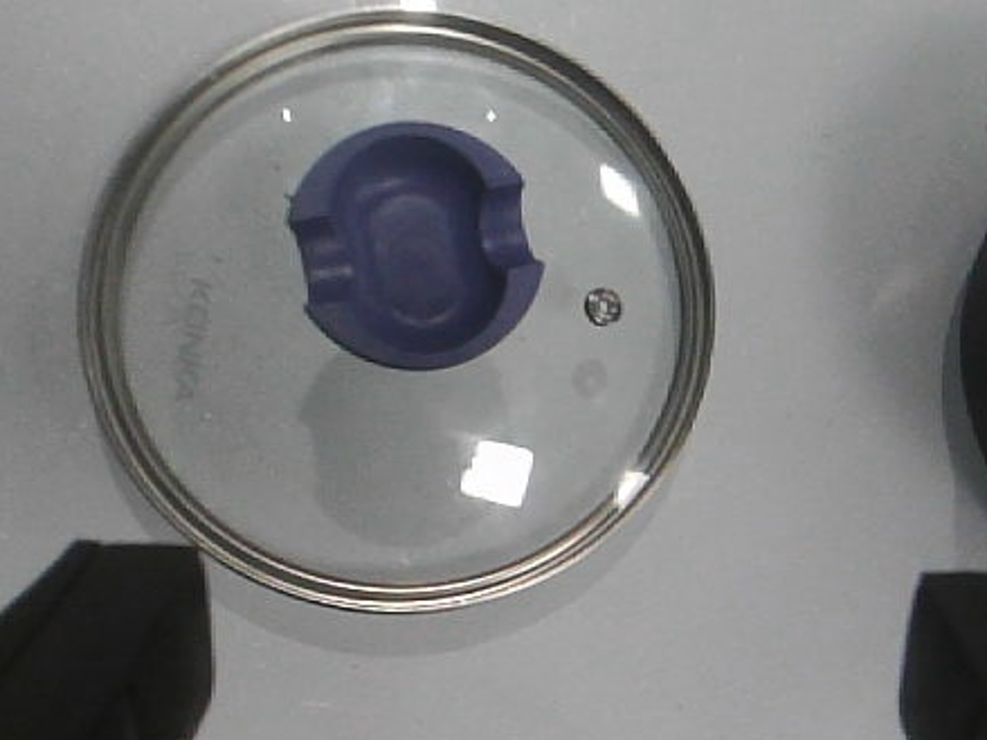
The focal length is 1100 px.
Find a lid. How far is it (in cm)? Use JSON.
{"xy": [399, 275], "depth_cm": 26.6}
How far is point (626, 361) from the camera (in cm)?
32.2
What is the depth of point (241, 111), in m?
0.318
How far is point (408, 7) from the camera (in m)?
0.330
